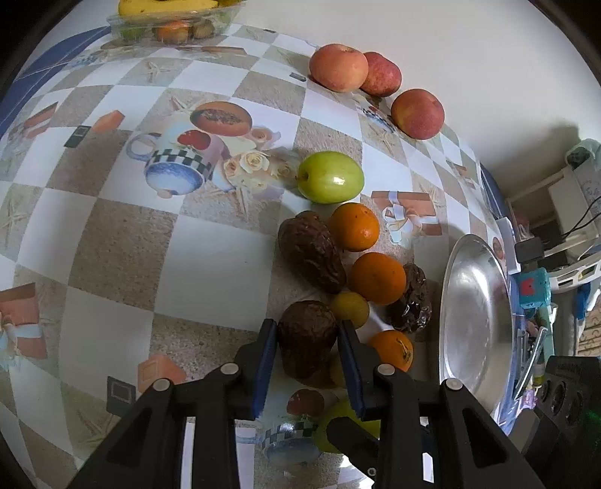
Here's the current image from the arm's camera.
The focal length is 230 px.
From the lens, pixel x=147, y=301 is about 10.8 cm away.
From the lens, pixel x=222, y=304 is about 12.6 cm away.
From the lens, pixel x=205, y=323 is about 12.0 cm away.
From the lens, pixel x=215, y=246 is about 13.3 cm away.
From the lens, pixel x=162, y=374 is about 10.1 cm away.
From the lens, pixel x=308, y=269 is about 13.5 cm away.
